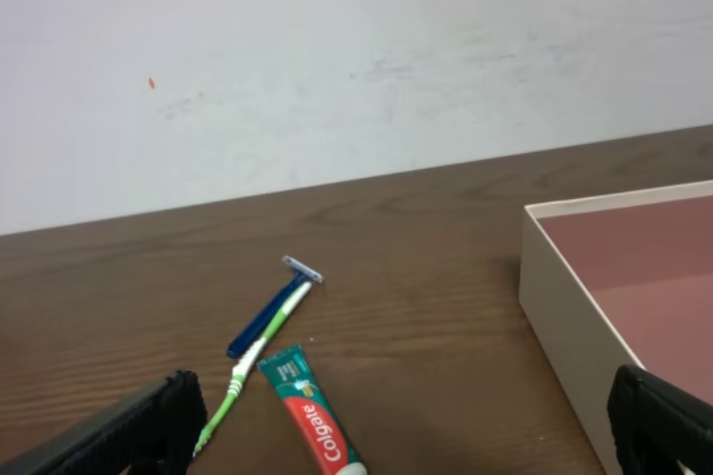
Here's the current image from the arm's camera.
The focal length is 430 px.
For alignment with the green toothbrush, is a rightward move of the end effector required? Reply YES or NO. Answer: NO.
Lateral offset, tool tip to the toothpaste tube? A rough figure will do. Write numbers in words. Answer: Eight centimetres to the left.
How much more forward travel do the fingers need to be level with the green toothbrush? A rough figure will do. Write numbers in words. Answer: Eighteen centimetres.
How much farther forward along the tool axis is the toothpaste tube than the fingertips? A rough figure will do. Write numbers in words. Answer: Seventeen centimetres.
